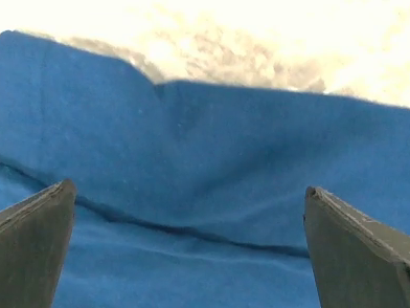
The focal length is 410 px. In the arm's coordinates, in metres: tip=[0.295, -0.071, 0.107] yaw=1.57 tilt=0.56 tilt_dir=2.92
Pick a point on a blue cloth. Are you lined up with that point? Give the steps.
Blue cloth: pixel (237, 164)
Going straight down, the gripper lands at: (173, 121)
Gap right in the picture ≈ 0.038 m
Gap up in the picture ≈ -0.027 m
Picture right, in the arm's axes = (cos(yaw), sin(yaw)) = (cos(1.57), sin(1.57)) = (0.001, 1.000)
Picture up, in the arm's axes = (-sin(yaw), cos(yaw)) = (-1.000, 0.001)
Move = gap right * picture right + gap up * picture up = 0.038 * (0.001, 1.000) + (-0.027) * (-1.000, 0.001) = (0.027, 0.038) m
New position = tip + move = (0.295, -0.071) + (0.027, 0.038) = (0.322, -0.033) m
Distance to move = sqrt(0.027^2 + 0.038^2) = 0.047 m
Lined up (within 0.02 m)? 0.047 >= 0.02, so no
